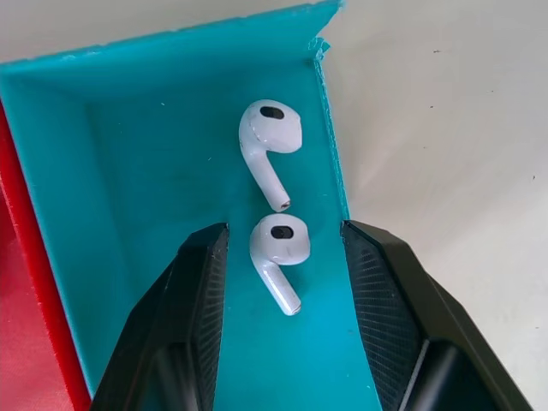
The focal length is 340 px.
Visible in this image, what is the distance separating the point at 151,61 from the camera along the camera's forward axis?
8.0cm

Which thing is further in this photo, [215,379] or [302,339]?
[302,339]

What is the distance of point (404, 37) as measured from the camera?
0.109 m

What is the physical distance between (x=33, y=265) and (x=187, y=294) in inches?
1.65

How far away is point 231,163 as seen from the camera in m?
0.107

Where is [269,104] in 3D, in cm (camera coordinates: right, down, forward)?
(0.0, -3.0, 9.8)

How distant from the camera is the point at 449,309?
6.2 centimetres

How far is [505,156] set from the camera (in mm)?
118

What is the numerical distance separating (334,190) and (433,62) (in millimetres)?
54

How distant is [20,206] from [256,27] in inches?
2.66

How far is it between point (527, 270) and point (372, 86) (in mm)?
89

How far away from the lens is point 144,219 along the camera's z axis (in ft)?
0.353

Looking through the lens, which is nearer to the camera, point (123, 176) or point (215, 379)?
point (215, 379)

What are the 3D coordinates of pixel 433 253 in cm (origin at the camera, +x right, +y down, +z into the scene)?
(5.8, 1.7, 11.9)

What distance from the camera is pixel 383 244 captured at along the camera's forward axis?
7.5cm

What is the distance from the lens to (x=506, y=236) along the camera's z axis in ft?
0.398

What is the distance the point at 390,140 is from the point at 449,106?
0.078 ft

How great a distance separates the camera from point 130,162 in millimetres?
105

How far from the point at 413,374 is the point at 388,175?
0.228ft

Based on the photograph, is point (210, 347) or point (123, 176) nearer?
point (210, 347)

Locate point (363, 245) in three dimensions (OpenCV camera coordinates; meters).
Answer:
(0.023, 0.010, 0.083)
